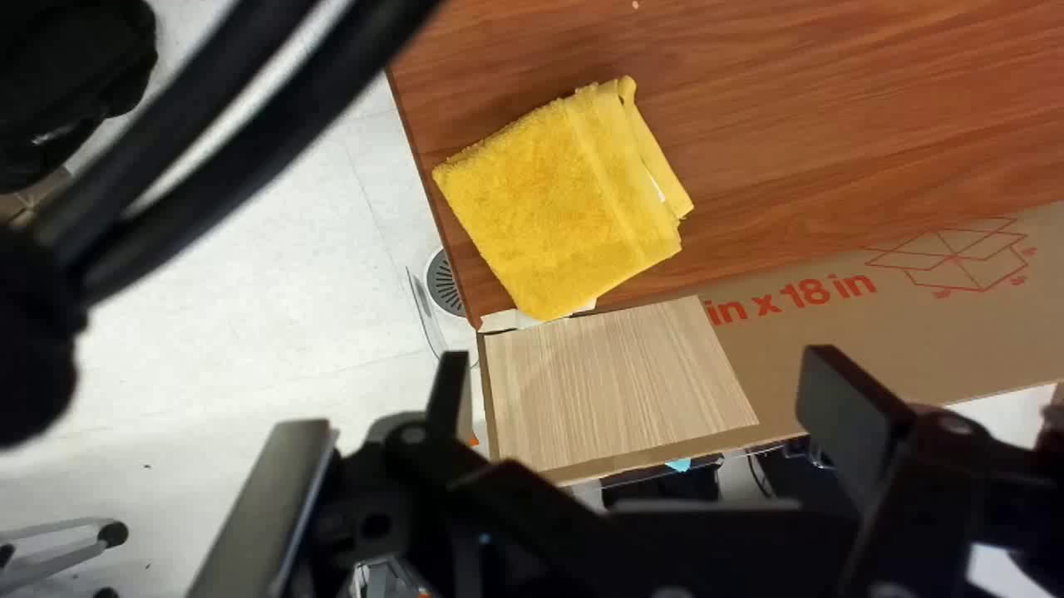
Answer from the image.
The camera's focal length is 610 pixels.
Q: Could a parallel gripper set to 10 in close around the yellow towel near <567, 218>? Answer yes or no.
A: Yes
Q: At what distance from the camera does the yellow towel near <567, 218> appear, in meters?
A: 0.520
